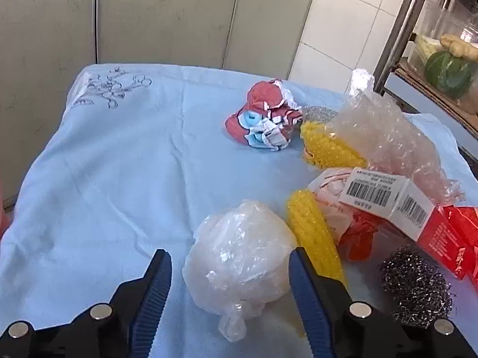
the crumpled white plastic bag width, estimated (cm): 6
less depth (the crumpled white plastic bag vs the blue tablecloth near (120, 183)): crumpled white plastic bag
